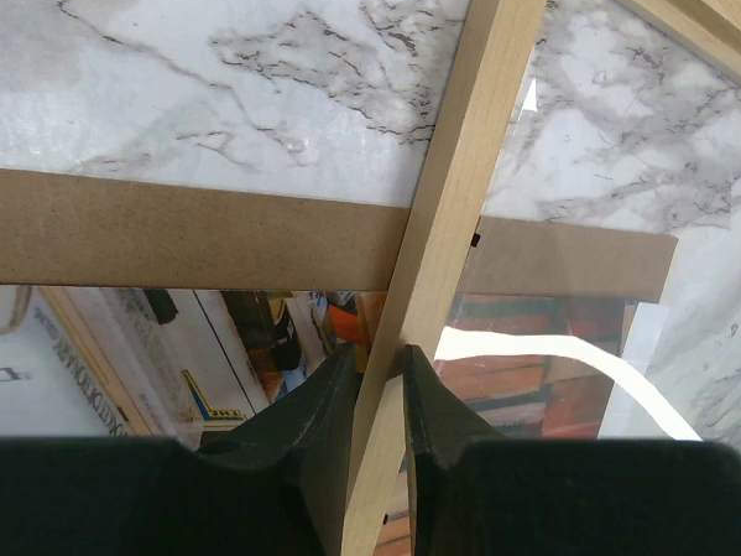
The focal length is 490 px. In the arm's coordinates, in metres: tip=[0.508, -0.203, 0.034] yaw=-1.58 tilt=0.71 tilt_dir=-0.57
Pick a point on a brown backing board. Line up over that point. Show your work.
Brown backing board: pixel (69, 229)
Going straight down, the gripper lands at: (373, 351)
Error right in the picture ≈ -0.076 m
Error up in the picture ≈ 0.042 m
Picture right, in the arm's axes = (cos(yaw), sin(yaw)) = (cos(-1.58), sin(-1.58)) = (-0.009, -1.000)
Picture up, in the arm's axes = (-sin(yaw), cos(yaw)) = (1.000, -0.009)
Move = error right * picture right + error up * picture up = -0.076 * (-0.009, -1.000) + 0.042 * (1.000, -0.009) = (0.043, 0.076) m
Target = tip + move = (0.508, -0.203) + (0.043, 0.076) = (0.551, -0.127) m
Distance to move = sqrt(0.043^2 + 0.076^2) = 0.087 m
Already lined up (within 0.02 m)? 0.087 >= 0.02, so no
